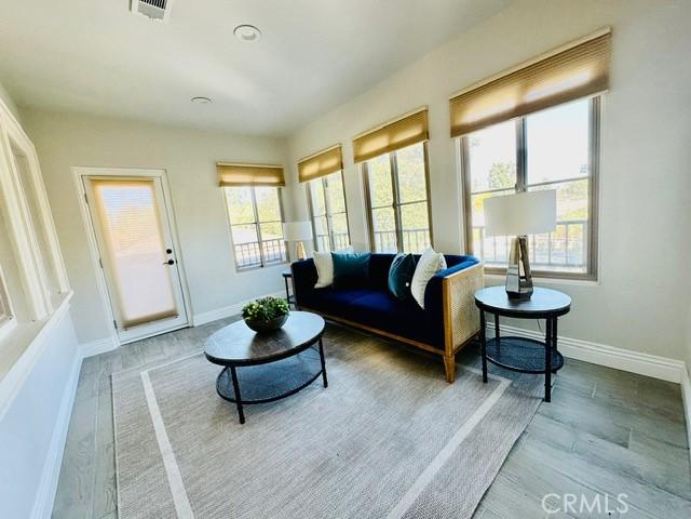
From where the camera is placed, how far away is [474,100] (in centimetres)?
247

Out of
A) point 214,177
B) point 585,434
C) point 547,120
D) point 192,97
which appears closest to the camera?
point 585,434

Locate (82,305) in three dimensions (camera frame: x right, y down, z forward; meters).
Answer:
(-2.96, 0.52, 3.23)

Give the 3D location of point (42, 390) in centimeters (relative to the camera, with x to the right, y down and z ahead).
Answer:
(-186, 80, 176)

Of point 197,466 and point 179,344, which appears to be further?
point 179,344

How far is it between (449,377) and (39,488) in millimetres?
2349

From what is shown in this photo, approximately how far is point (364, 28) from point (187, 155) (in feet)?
9.32

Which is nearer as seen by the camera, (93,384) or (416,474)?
(416,474)

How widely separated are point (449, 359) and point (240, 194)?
3722mm

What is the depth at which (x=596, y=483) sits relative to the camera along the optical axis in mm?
1285

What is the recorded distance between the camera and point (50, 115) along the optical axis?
9.96 feet

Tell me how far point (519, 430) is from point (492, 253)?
1534 millimetres

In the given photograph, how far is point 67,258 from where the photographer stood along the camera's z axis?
10.3 feet

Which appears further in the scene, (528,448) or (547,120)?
(547,120)

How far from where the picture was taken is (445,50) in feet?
8.54

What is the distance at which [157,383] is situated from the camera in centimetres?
250

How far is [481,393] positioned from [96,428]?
2653 mm

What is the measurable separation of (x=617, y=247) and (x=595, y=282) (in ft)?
0.94

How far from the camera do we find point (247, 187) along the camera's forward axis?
14.5ft

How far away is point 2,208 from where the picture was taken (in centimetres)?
190

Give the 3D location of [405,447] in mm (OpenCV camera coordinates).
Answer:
(329, 1027, 1576)

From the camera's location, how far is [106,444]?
1.82 m

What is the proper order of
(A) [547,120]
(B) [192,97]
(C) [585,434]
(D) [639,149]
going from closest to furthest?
(C) [585,434] → (D) [639,149] → (A) [547,120] → (B) [192,97]
